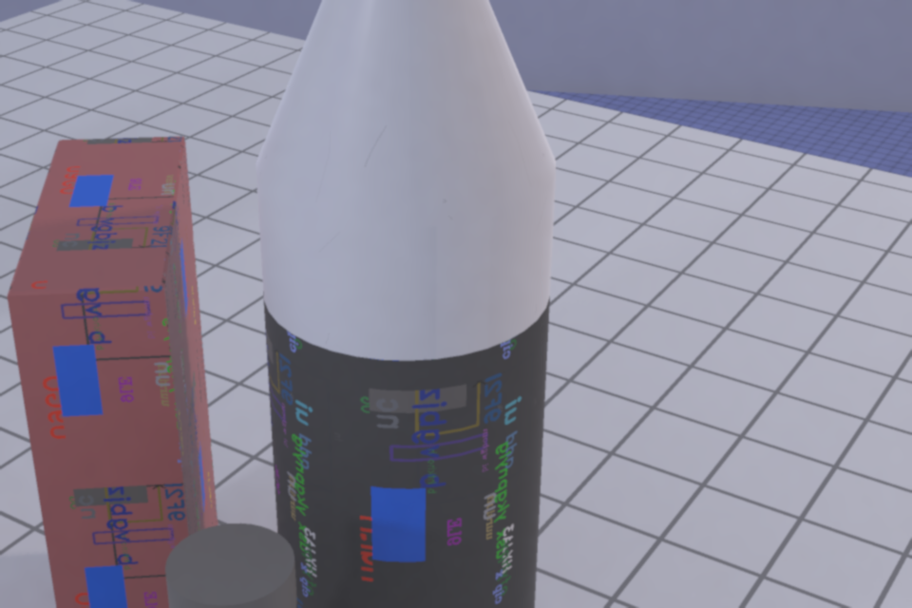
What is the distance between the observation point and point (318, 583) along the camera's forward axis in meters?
0.397

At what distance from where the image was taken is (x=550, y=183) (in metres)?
0.358

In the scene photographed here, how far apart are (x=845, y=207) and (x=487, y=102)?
48.8 centimetres

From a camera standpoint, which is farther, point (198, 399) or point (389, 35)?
point (198, 399)

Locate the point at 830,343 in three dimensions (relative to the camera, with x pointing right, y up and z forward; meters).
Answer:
(0.170, -0.018, 0.658)

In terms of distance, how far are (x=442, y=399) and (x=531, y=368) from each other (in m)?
0.029

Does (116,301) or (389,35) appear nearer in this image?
(389,35)

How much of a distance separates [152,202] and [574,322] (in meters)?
0.302

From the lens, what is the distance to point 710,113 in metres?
3.317

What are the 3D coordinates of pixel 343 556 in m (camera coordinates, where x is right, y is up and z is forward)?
(-0.030, -0.067, 0.387)

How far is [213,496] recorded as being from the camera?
1.659 ft

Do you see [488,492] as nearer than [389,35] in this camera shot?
No

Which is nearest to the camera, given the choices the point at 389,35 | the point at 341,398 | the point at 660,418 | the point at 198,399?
the point at 389,35

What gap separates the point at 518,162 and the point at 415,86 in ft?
0.106

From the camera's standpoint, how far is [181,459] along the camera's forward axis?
1.288 feet

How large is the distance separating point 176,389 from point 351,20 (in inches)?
4.46

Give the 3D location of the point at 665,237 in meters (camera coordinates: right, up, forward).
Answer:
(0.108, 0.035, 0.751)

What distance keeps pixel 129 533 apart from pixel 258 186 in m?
0.109

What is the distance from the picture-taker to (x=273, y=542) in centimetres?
34.7

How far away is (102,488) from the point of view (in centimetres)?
39.2

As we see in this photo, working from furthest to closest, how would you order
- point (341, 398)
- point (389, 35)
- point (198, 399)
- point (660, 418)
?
point (660, 418), point (198, 399), point (341, 398), point (389, 35)

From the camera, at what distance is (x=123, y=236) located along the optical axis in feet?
1.275

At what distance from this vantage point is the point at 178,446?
388 millimetres
